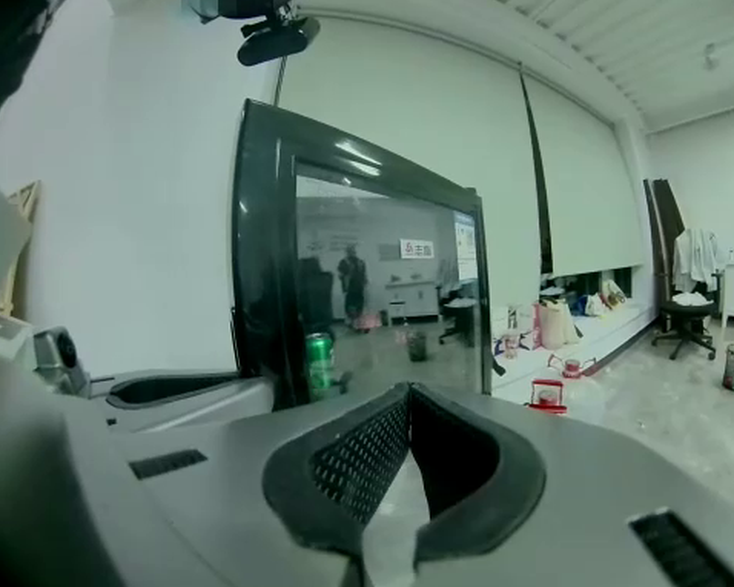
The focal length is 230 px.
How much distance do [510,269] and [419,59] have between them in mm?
1485

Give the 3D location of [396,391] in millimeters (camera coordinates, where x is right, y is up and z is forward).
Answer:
(13, -45, 103)

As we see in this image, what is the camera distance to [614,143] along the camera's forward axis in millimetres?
1367

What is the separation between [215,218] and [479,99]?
1.669m

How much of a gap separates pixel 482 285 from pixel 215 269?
0.930 m

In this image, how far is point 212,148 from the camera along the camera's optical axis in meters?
0.805

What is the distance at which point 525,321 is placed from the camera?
1130 millimetres

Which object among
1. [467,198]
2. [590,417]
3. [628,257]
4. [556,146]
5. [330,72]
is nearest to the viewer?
[467,198]

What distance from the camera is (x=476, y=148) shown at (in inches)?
44.31

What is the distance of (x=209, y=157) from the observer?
2.649 feet

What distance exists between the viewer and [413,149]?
107.0 centimetres

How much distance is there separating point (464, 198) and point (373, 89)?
3.812ft

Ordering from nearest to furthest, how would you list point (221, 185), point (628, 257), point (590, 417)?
point (590, 417) → point (221, 185) → point (628, 257)

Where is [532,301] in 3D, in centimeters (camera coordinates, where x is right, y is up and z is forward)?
(107.3, -7.3, 128.0)

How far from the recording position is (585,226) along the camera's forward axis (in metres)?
1.309

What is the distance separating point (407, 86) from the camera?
1035 mm

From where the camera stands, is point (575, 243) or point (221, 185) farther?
point (575, 243)

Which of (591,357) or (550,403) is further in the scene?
(591,357)

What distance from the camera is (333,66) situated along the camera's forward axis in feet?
3.162

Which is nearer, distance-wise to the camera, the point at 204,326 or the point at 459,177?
the point at 204,326

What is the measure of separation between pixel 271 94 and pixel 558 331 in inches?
77.91

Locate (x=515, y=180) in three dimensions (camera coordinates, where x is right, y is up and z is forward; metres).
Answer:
(0.932, 0.729, 1.186)

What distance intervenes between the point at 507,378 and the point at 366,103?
5.240ft
